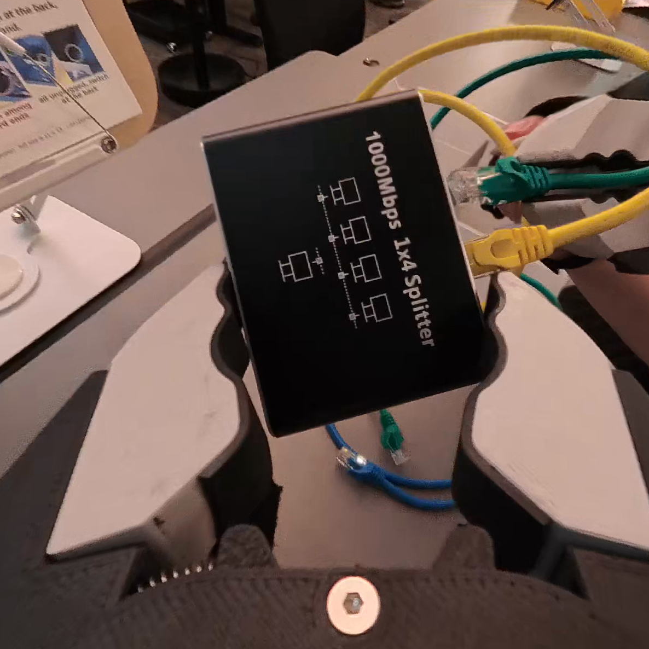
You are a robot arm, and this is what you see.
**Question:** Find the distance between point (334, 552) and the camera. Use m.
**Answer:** 0.316 m, roughly.

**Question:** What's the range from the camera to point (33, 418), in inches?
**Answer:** About 14.2 in from the camera.

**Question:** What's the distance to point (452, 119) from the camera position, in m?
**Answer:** Approximately 0.611 m.

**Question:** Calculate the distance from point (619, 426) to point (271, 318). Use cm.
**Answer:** My estimate is 8.1 cm.

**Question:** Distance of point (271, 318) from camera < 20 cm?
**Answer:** yes

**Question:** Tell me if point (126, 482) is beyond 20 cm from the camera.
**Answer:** no

